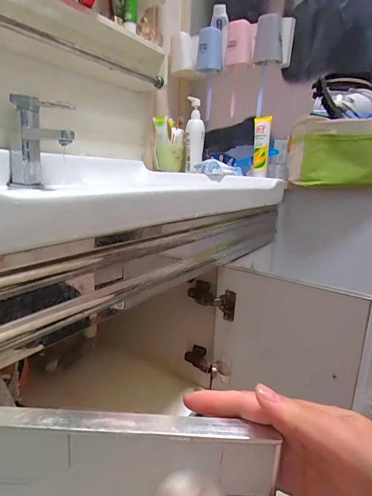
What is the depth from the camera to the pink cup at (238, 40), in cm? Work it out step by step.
Edges: (243, 19), (237, 65)
Physical span across the line of sight ≈ 12.4 cm
Apparent span = sqrt((243 - 237)^2 + (65 - 19)^2) = 46 px
Focal length ≈ 330 px
Depth = focal length * physical span / apparent span = 330 * 12.4 / 46 = 89.0 cm
